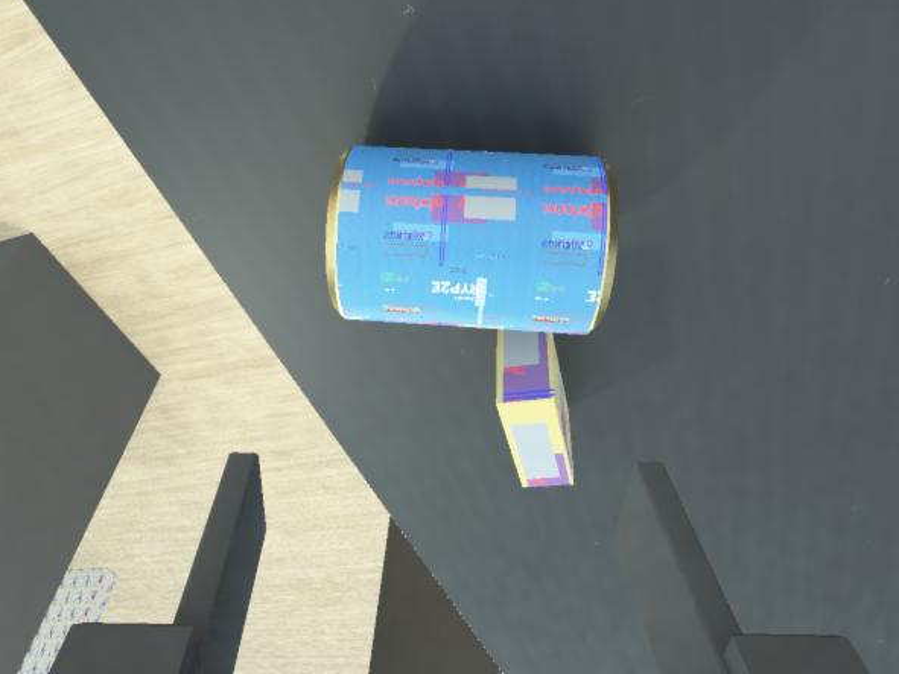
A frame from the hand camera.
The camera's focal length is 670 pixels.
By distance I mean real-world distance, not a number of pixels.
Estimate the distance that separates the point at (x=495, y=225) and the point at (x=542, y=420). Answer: approximately 0.131 m
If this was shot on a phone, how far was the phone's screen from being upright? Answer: approximately 44°
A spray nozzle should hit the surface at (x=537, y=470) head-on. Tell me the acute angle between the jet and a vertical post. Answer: approximately 0°
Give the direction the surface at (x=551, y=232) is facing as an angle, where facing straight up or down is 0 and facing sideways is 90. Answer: approximately 45°
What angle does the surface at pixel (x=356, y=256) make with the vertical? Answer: approximately 65°
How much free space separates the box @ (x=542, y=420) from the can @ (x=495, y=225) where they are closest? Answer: approximately 0.045 m
